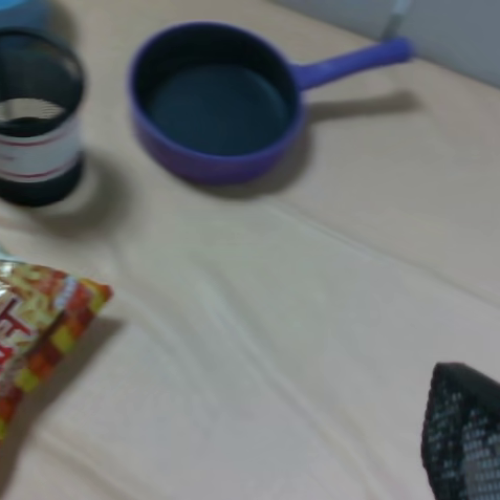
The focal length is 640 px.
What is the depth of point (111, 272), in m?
0.470
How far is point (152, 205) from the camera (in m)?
0.500
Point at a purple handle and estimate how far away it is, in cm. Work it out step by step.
Location: (393, 51)
Endpoints: (296, 78), (412, 47)
Size in the image = sqrt((412 - 296)^2 + (78 - 47)^2) = 120 px
Real size ≈ 10.1 cm
Depth = focal length * real size / size in the image = 640 * 10.1 / 120 = 53.9 cm
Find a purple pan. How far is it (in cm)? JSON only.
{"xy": [217, 93], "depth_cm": 55.5}
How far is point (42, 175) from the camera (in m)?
0.460
